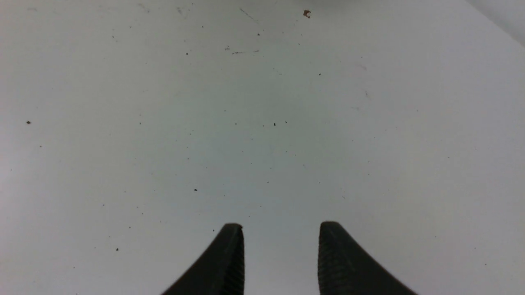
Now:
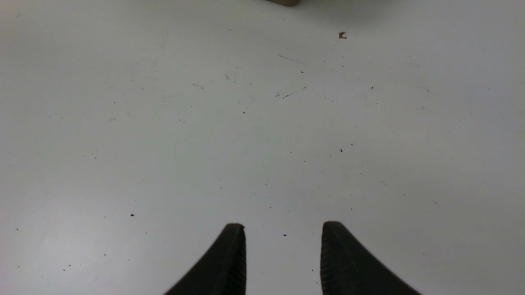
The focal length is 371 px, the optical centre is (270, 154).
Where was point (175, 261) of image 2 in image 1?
[69, 186]
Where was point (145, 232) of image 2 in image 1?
[41, 147]
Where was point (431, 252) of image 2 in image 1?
hidden
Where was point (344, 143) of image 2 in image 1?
[279, 118]
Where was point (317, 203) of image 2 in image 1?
[238, 168]
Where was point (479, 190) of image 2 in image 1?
[383, 195]
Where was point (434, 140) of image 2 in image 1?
[359, 140]
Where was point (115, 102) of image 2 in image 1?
out of view
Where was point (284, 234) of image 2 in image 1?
[197, 189]
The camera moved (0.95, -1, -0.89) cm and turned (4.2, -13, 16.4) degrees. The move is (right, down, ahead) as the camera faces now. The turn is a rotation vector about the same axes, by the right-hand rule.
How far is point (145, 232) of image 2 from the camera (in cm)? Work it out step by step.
Match in image 1: (41, 147)
Lens distortion: small
Without the rotation = (41, 147) rotated by (-4.2, 13, -16.4) degrees = (153, 221)
Shift in y = 221 - 232 = -11 px
Pixels from centre = 221 - 154 = 67 px
Depth = (focal length × move down - pixels from centre × move ahead) / shift = (371 × (-1) - 67 × (-0.89)) / (-11) = (-371 - (-59.63)) / (-11) = -311.37 / (-11) = 28.3 cm
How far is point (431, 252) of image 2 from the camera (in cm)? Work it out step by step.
Match in image 1: hidden, so can't triangulate
Estimated depth ≈ 27.0 cm
